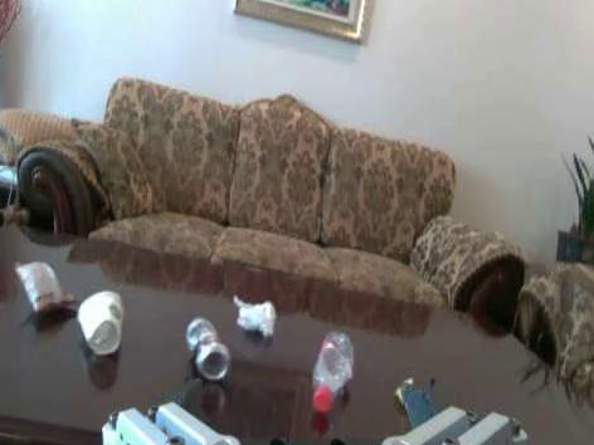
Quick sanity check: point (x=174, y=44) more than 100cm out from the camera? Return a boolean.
True
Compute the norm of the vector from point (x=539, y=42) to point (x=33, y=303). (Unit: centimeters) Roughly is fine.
305
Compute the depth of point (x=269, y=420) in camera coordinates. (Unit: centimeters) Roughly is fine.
68
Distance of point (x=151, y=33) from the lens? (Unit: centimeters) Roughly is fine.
258
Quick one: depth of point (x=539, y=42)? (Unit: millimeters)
2774
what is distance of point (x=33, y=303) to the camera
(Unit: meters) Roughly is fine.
0.80
